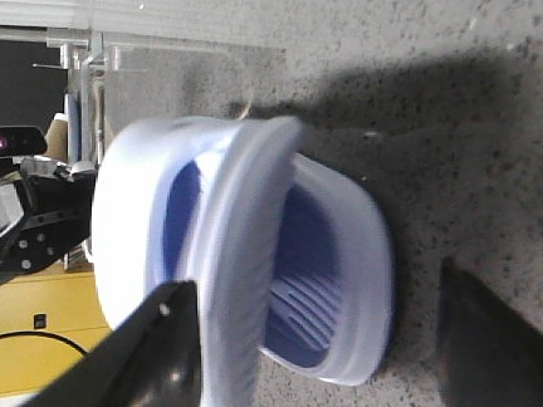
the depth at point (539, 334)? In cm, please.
8.9 cm

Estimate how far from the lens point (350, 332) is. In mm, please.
215 mm

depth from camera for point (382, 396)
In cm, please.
23.2 cm

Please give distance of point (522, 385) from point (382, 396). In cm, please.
16.2 cm

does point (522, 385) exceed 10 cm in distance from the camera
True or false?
false

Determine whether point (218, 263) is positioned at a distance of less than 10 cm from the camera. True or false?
false

